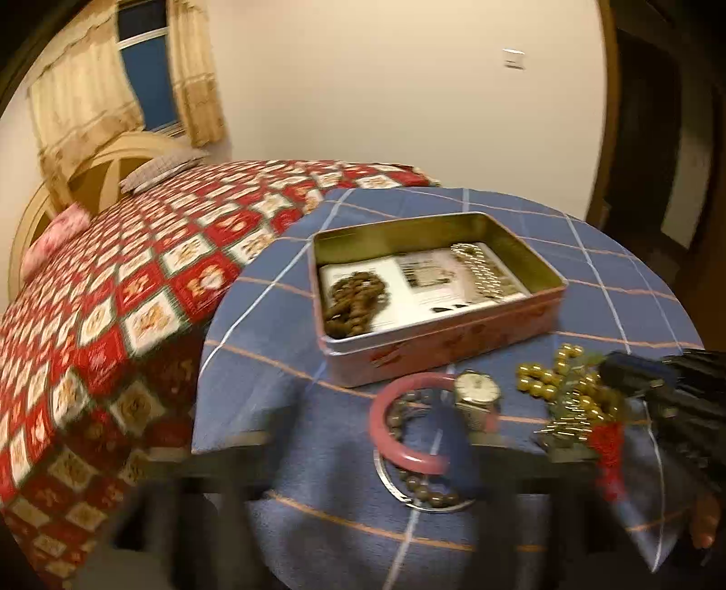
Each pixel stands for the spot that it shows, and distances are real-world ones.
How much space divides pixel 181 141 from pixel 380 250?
85.72 inches

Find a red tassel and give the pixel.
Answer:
[610, 449]

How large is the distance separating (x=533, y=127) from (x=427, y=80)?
601 millimetres

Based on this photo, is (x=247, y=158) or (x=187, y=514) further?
(x=247, y=158)

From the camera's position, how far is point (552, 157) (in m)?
0.94

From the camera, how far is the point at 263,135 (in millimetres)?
2035

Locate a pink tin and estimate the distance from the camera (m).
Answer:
(449, 336), 0.180 m

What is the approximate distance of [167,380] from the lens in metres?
0.29

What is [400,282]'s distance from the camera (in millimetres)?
275

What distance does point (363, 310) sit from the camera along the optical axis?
8.60 inches

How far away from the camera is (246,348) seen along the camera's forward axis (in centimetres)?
21.4

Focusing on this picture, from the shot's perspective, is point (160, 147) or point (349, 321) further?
point (160, 147)

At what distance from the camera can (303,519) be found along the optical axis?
0.11 meters

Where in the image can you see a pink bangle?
(411, 454)

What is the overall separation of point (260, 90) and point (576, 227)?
2609 millimetres

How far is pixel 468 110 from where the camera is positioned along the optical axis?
105.8cm

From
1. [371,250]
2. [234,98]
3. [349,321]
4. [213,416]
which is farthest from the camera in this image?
[234,98]

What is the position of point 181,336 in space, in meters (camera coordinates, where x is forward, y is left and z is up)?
(0.289, 0.227, -0.029)

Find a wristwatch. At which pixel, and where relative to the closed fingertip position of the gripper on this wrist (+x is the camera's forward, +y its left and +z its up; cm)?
(477,390), offset (2.8, -6.9, -1.4)

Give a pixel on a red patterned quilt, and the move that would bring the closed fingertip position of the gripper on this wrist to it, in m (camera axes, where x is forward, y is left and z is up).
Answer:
(136,295), offset (0.173, 0.333, 0.059)

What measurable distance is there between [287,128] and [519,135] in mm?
1760

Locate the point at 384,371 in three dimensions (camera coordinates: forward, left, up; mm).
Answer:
(187, -12, -40)
